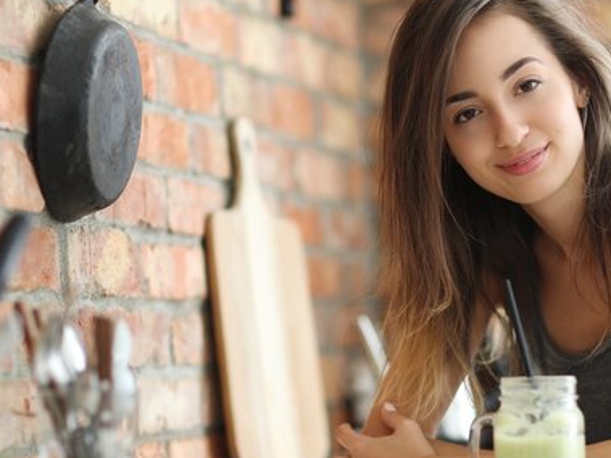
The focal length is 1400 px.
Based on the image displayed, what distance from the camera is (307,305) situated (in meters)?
2.22

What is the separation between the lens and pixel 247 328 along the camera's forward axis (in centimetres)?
201

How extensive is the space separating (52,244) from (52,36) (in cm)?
22

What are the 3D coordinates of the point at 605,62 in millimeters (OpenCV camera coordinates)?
(387, -215, 1810)

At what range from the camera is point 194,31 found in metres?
1.98

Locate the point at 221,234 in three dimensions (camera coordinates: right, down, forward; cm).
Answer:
(-12, 1, 198)

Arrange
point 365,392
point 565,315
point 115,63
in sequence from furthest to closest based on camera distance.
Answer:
1. point 365,392
2. point 565,315
3. point 115,63

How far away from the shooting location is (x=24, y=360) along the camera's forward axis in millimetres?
1451

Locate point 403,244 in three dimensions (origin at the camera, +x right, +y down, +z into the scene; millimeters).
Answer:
(131, 20, 1871)

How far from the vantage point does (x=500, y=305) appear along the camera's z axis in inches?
80.1

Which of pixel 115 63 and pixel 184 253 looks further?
pixel 184 253

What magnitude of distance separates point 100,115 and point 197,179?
0.41 m

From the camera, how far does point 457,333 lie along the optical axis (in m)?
1.91

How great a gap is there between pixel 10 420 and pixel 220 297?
0.57m

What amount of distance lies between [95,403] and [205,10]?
39.5 inches

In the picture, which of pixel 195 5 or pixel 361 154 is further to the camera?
pixel 361 154

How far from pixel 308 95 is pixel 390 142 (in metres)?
0.66

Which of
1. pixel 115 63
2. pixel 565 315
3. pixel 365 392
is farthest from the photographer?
pixel 365 392

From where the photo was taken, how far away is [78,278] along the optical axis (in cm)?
158

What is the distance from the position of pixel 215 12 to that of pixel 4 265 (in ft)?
3.58

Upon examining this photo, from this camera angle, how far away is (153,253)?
1797 millimetres

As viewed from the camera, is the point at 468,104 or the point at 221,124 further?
the point at 221,124

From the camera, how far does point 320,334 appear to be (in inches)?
96.6
